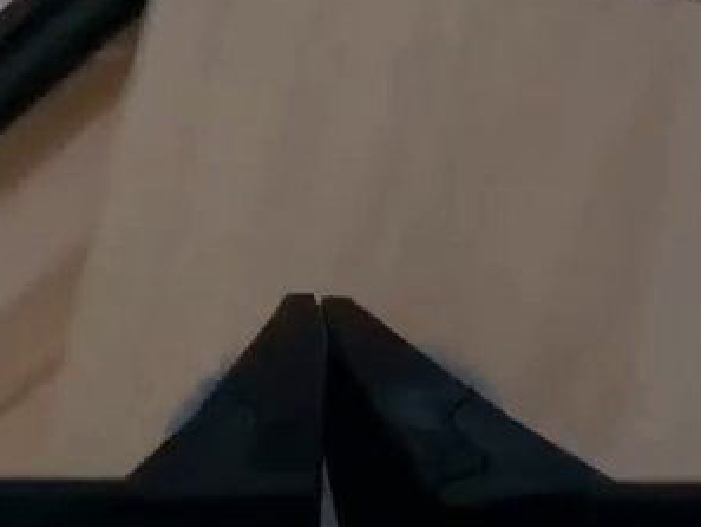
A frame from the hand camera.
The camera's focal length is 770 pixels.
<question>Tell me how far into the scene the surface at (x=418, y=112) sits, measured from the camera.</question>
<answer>178mm.</answer>
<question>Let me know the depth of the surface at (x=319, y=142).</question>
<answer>177mm.</answer>
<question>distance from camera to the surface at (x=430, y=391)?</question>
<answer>78mm.</answer>
